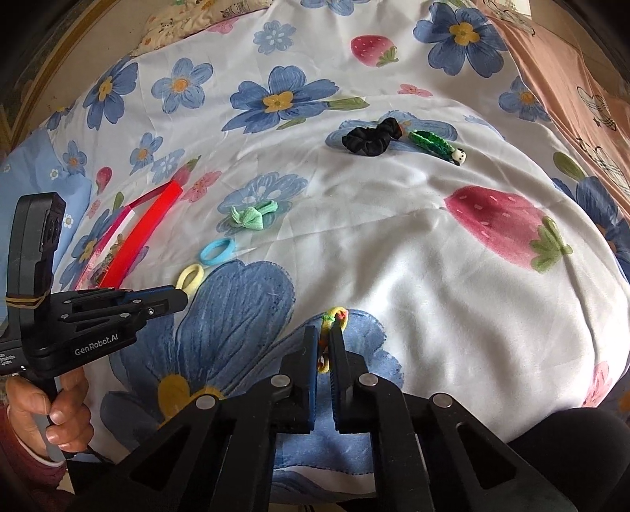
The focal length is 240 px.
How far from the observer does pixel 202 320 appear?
166 mm

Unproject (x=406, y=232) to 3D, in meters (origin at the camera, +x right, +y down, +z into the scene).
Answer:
(0.064, -0.027, 0.170)

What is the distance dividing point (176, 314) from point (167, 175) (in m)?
0.472

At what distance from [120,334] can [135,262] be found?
0.226 meters

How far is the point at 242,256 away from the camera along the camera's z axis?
0.205 metres

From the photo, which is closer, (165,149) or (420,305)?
(420,305)

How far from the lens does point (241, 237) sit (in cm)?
22.9

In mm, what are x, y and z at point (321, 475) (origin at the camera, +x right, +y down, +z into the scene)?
(1, 115, 100)

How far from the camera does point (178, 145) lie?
1.657ft

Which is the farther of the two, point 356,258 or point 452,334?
point 356,258

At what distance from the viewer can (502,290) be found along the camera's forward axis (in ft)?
0.407

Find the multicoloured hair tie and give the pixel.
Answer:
(332,321)

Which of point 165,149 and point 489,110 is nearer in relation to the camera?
point 489,110

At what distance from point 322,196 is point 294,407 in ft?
0.677

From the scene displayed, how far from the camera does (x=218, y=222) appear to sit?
0.262m

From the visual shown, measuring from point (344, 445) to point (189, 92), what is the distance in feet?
2.455

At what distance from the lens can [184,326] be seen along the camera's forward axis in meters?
0.164

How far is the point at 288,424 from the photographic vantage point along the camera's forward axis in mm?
62
